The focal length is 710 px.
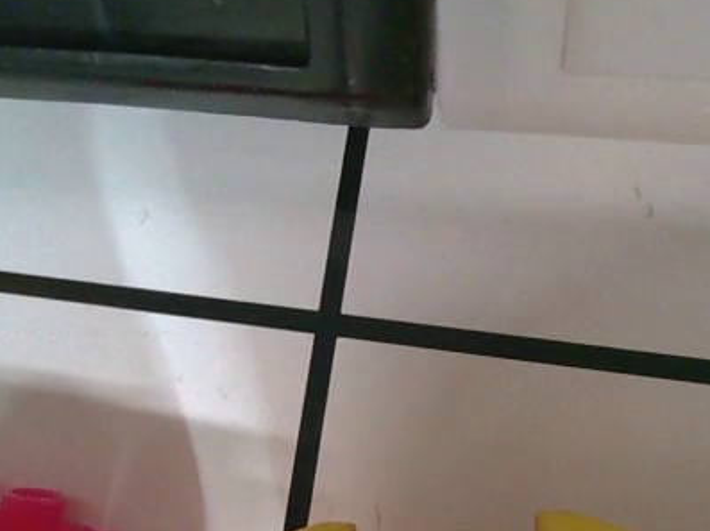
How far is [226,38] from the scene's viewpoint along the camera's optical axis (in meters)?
0.096

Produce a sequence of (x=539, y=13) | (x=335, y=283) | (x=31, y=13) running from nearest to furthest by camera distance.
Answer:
(x=539, y=13) < (x=31, y=13) < (x=335, y=283)

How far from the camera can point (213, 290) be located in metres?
0.127

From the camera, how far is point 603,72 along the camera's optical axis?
84 millimetres

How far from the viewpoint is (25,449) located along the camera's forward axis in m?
0.128

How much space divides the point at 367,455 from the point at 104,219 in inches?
2.55

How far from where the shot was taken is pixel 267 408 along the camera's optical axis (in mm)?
120

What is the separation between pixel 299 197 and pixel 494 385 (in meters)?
0.047

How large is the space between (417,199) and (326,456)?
0.046 m

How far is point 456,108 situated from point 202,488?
0.075 metres

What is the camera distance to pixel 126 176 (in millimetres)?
135

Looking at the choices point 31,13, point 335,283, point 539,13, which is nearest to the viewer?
point 539,13

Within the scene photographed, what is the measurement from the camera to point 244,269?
0.415 feet

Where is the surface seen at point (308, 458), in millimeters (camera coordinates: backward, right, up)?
(-117, -8, -32)

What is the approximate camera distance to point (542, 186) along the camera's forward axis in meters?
0.118

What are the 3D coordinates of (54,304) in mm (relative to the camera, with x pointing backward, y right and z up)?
(-133, -54, -7)

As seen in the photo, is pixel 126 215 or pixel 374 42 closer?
pixel 374 42

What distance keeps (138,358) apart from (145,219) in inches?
0.99

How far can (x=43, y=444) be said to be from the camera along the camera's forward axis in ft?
0.419

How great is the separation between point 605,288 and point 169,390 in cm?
7.6

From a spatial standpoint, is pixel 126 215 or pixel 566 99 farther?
pixel 126 215

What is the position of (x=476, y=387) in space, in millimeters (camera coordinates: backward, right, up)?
(-114, 20, -20)

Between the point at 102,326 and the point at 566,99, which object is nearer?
the point at 566,99
